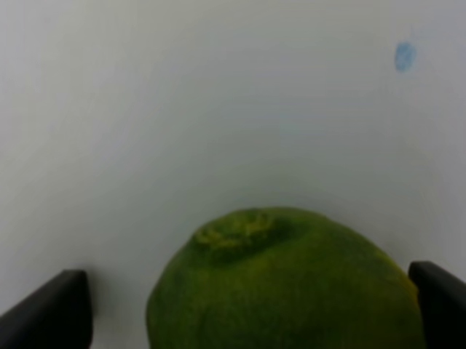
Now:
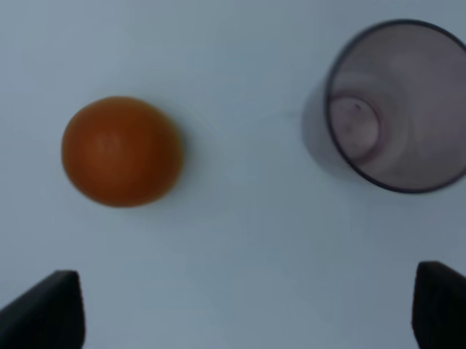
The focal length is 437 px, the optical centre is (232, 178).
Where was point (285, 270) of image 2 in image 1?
out of view
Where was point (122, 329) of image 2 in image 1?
out of view
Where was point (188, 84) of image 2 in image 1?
out of view
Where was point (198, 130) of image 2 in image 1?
out of view
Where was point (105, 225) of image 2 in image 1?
out of view
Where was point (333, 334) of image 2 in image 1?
out of view
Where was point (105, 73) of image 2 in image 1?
out of view
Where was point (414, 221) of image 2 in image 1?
out of view
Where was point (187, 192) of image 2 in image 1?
out of view
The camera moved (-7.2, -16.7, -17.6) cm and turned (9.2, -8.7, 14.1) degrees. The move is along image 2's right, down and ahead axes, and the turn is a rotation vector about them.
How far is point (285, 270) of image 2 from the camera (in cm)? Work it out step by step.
Same point in image 1: out of view, so can't triangulate
Depth by eye ≈ 30.0 cm
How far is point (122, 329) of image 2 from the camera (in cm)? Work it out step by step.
Same point in image 1: out of view, so can't triangulate
Depth by eye ≈ 29.0 cm
